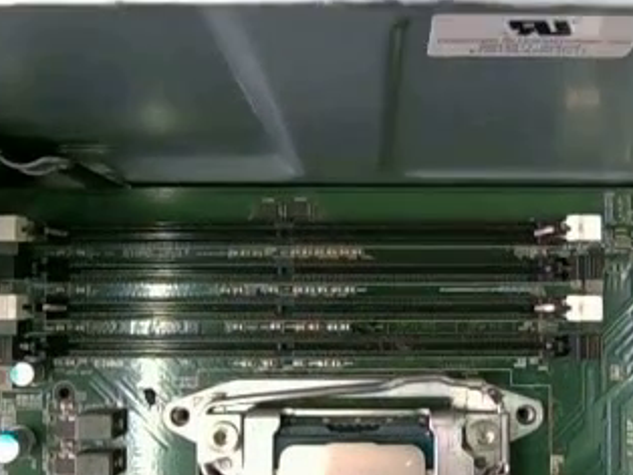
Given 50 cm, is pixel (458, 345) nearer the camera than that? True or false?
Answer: true
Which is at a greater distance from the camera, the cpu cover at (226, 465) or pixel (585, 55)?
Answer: the cpu cover at (226, 465)
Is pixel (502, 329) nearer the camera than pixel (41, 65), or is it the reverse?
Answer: pixel (41, 65)
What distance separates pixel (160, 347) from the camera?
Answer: ~22.1 cm
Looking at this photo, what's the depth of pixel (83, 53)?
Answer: ~13.8 cm
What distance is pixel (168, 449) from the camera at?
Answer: ~21.8 cm
